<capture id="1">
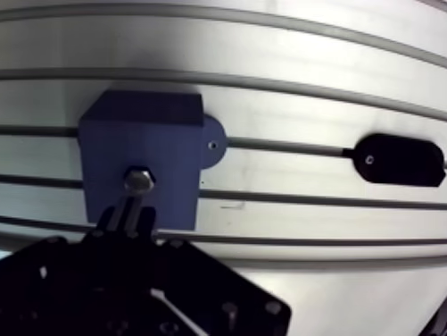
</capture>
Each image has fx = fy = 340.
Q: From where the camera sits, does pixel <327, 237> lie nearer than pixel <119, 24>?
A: no
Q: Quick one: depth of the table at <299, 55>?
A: 0.245 m
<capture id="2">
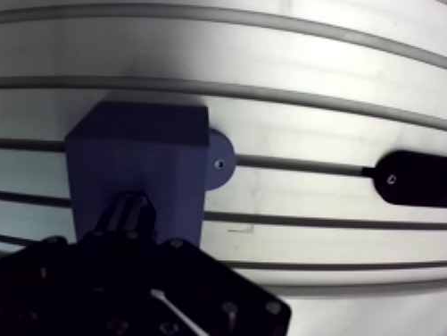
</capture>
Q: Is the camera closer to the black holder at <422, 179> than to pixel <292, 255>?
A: yes
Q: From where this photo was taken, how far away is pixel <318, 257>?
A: 0.293 m
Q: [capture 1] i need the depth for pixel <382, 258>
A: 0.355 m
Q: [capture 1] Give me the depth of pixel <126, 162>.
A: 0.200 m
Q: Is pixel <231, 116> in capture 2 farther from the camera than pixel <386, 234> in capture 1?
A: no
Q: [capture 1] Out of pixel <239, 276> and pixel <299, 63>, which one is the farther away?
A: pixel <299, 63>
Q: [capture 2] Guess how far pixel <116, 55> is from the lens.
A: 0.208 m
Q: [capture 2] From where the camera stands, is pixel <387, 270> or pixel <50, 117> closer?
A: pixel <50, 117>
